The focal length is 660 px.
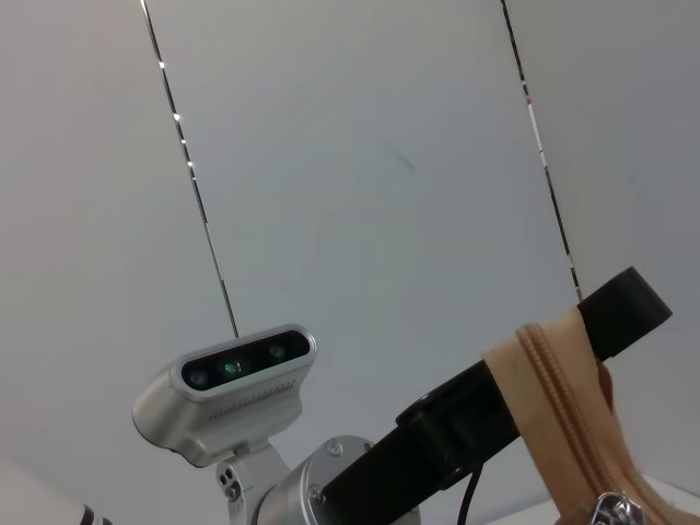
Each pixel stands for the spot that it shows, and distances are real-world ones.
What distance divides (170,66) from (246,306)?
27.1cm

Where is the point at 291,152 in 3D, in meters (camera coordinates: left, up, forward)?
(0.074, 0.125, 0.741)

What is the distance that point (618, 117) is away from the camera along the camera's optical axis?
688 mm

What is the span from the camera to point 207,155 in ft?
2.367

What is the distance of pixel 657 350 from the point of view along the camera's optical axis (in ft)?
2.353

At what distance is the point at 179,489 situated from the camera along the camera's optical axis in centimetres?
70.9

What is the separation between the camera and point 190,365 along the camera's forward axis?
9.84 inches

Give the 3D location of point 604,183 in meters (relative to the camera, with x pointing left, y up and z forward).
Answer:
(-0.269, 0.088, 0.728)

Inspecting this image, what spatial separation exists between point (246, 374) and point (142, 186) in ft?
1.621

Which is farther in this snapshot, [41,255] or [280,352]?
[41,255]

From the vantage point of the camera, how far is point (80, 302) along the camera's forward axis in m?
0.692

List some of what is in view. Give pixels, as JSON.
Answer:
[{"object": "zipper", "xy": [563, 407]}]

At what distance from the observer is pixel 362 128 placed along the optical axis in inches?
29.87

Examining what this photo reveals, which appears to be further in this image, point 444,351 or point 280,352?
point 444,351

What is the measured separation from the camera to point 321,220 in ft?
2.450

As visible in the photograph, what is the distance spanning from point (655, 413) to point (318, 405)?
0.376m

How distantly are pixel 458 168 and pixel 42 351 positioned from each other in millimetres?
496
